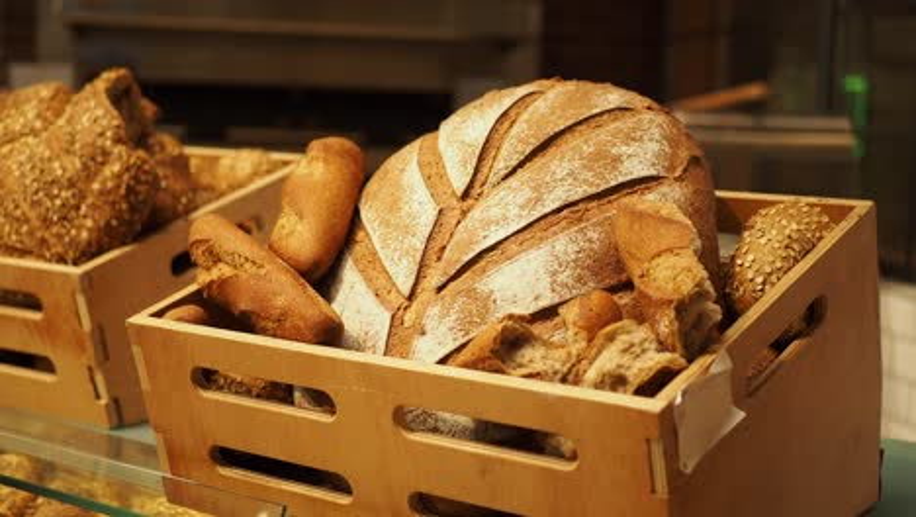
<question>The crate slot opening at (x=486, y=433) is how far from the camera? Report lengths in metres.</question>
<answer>I'd say 1.405 m.</answer>
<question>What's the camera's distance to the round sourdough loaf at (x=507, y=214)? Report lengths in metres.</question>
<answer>1.548 m, roughly.</answer>
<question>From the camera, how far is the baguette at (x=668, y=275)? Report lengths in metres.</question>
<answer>It's about 1.391 m away.</answer>
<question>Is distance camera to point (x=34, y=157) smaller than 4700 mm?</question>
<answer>yep</answer>
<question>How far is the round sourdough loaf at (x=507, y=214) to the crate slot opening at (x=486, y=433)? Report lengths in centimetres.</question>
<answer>Looks like 21.3 cm.</answer>
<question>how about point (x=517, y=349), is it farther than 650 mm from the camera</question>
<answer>yep</answer>
